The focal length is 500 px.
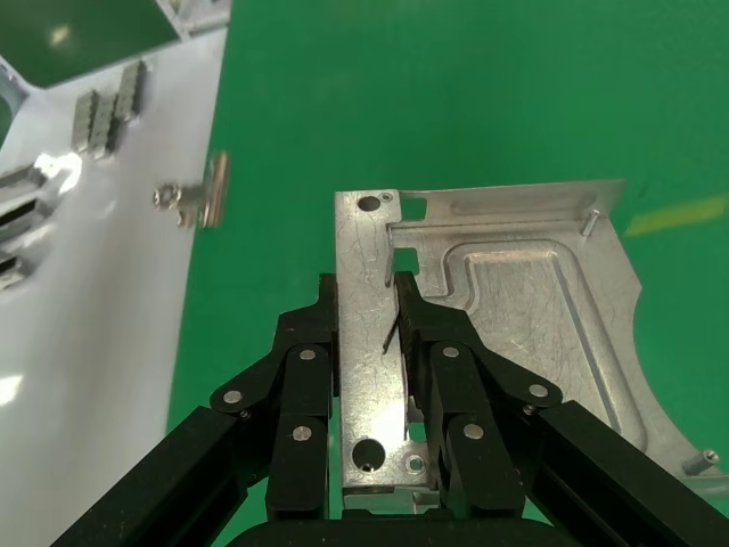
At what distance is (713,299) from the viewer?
273 mm

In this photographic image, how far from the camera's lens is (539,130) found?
1.139ft

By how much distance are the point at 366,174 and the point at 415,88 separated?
8.6 cm

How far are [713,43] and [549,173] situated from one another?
0.462 ft

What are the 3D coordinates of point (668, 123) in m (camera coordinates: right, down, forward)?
(0.191, -0.095, 0.325)

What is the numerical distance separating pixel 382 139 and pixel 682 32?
215 mm

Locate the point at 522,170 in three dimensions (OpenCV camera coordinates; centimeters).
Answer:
(10.4, -6.8, 33.6)

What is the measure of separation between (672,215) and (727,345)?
7.9 cm

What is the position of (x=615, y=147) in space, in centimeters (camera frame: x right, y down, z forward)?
(16.0, -8.1, 32.7)

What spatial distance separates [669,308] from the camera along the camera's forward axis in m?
0.278

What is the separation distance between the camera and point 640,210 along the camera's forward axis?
0.305m

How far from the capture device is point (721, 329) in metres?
0.266

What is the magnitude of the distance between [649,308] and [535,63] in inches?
7.86

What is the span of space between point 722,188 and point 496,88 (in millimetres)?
159

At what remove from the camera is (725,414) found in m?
0.250

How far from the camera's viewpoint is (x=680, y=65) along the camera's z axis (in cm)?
34.1

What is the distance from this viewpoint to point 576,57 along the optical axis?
36.6 centimetres

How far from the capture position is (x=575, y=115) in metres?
0.345
